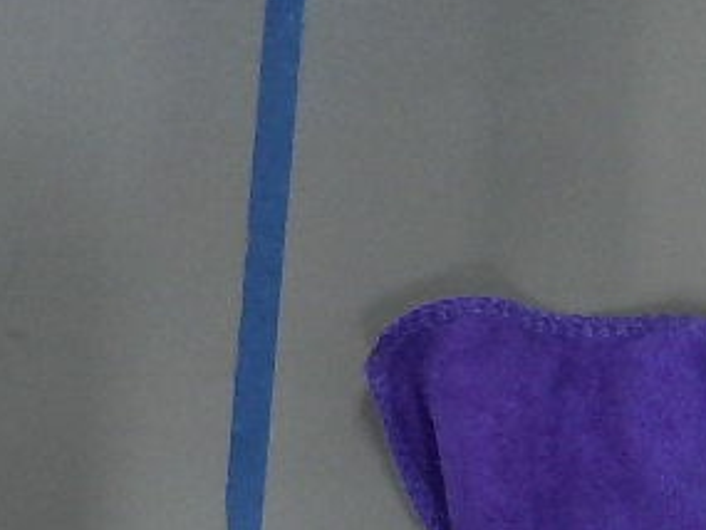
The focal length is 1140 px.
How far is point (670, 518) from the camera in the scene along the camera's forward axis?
27.4 cm

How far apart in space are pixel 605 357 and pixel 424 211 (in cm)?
5.7

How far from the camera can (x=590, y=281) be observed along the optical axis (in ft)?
1.00

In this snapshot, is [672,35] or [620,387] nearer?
[620,387]

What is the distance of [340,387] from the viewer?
0.973 ft

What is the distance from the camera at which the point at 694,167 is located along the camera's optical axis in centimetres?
30.8

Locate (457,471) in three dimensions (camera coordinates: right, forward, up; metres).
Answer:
(0.025, 0.279, -0.050)

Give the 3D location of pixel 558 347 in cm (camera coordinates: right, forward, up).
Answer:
(5.0, 29.2, -2.1)

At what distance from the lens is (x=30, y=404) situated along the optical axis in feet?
0.94

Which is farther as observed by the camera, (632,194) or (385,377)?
(632,194)

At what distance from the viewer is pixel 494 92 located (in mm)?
304

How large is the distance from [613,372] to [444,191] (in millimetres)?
61

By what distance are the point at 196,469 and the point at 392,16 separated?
12.5cm

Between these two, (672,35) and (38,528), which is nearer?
(38,528)

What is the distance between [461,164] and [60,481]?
13.1 cm

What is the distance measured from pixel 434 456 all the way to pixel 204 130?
0.333ft

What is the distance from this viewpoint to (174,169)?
0.29 m

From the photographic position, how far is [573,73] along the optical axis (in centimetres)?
30.6

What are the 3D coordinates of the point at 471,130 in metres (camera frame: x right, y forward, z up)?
(0.029, 0.303, 0.034)

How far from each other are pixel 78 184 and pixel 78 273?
0.90 inches

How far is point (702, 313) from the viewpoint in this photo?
0.31 m
